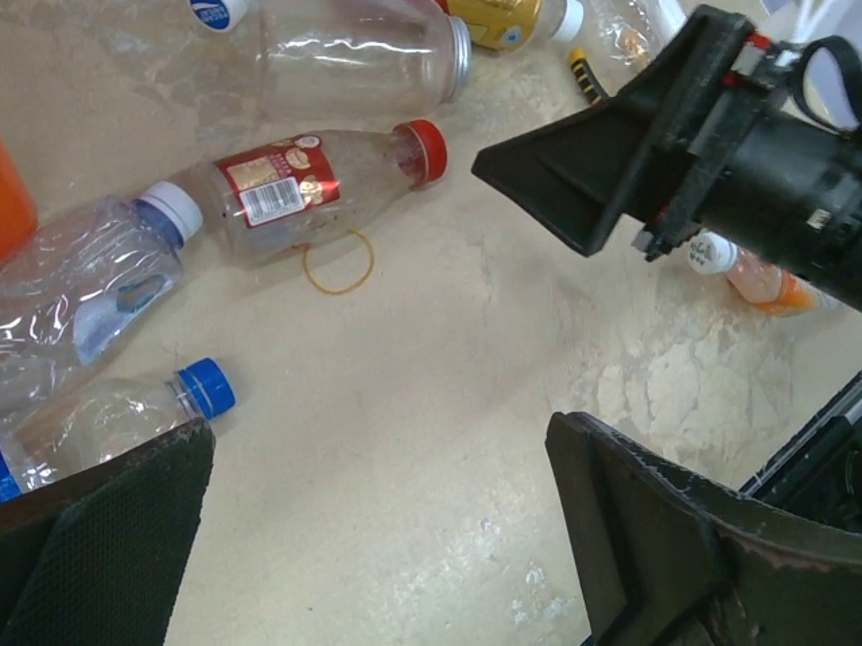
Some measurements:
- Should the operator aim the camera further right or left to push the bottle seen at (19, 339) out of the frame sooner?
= right
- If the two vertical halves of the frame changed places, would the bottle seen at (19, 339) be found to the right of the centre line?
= yes
